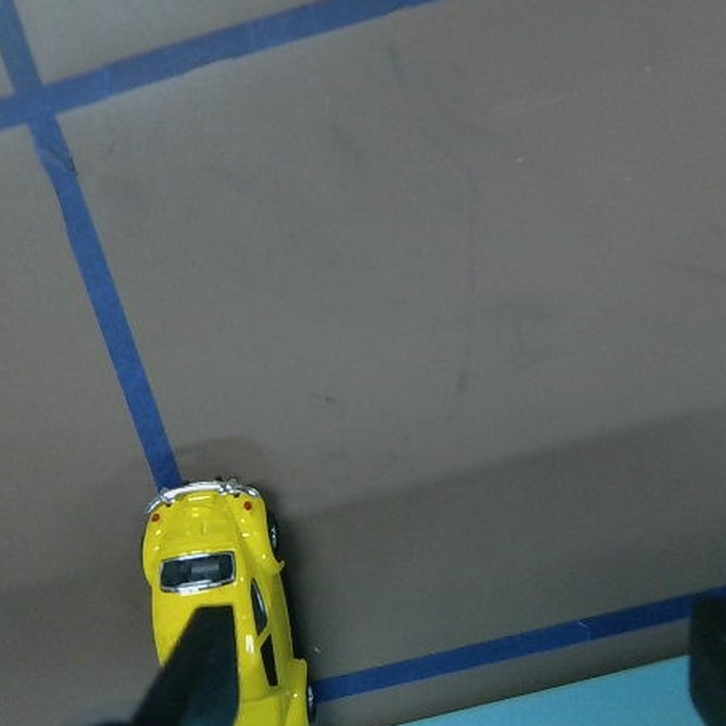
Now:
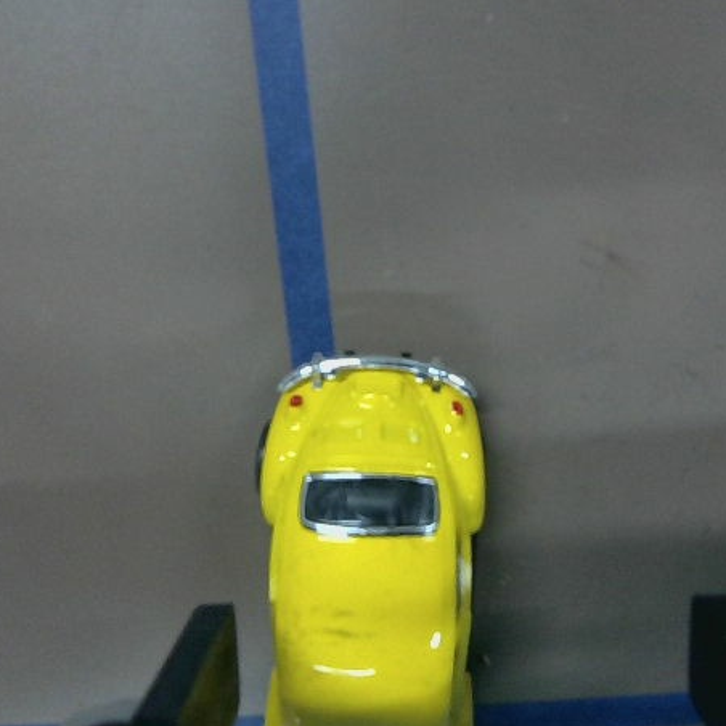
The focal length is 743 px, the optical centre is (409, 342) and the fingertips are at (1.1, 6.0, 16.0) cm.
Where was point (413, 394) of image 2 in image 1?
[221, 502]
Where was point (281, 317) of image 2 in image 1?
[146, 466]
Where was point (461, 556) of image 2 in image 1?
[258, 591]
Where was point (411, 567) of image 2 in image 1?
[224, 604]
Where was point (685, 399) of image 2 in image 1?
[394, 472]
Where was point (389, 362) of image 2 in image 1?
[206, 485]
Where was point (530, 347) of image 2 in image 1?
[294, 459]
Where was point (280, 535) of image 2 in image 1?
[154, 598]
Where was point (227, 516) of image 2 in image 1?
[129, 592]
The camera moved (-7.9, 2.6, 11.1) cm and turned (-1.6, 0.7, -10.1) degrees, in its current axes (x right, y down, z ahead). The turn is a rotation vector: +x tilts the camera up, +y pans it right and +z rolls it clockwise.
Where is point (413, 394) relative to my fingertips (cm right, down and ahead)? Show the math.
Same point in image 1: (221, 502)
Lens distortion: small
Without the rotation = (221, 502) rotated by (1.6, -0.7, 10.1) degrees = (189, 445)
Shift in x = 189 − 413 = -224 px
Pixels from centre = 189 − 409 = -220 px
Depth = (focal length × move right − pixels from centre × move ahead) ÷ shift = (743 × (-7.9) − (-220) × 11.1) ÷ (-224) = (-5869.7 − (-2442)) ÷ (-224) = -3427.7 ÷ (-224) = 15.3 cm
Right of the camera = (x − centre x) × depth ÷ focal length = (413 − 409) × 15.3 ÷ 743 = 0.1 cm
Down from the camera = (y − centre y) × depth ÷ focal length = (394 − 342) × 15.3 ÷ 743 = 1.1 cm
Offset = (right, down, depth) − fingertips = (0.1, 1.1, 15.3) − (1.1, 6.0, 16.0) = (-1.0, -4.9, -0.7) cm
Would the fingertips close on that exact spot? no
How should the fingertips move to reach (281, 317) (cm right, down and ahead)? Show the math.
Same point in image 1: (146, 466)
Lens distortion: small
Without the rotation = (146, 466) rotated by (1.6, -0.7, 10.1) degrees = (121, 397)
Shift in x = 121 − 281 = -160 px
Pixels from centre = 121 − 409 = -288 px
Depth = (focal length × move right − pixels from centre × move ahead) ÷ shift = (743 × (-7.9) − (-288) × 11.1) ÷ (-160) = (-5869.7 − (-3196.8)) ÷ (-160) = -2672.9 ÷ (-160) = 16.7 cm
Right of the camera = (x − centre x) × depth ÷ focal length = (281 − 409) × 16.7 ÷ 743 = -2.9 cm
Down from the camera = (y − centre y) × depth ÷ focal length = (317 − 342) × 16.7 ÷ 743 = -0.6 cm
Offset = (right, down, depth) − fingertips = (-2.9, -0.6, 16.7) − (1.1, 6.0, 16.0) = (-4.0, -6.6, 0.7) cm
Would the fingertips close on that exact spot? no
